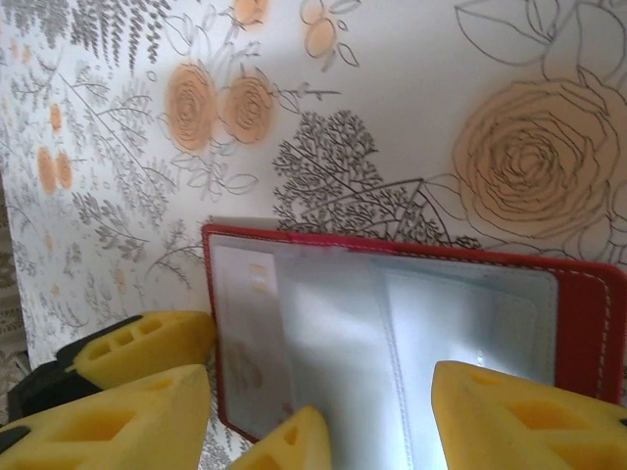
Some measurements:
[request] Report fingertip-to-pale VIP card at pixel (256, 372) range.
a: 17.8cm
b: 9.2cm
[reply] b
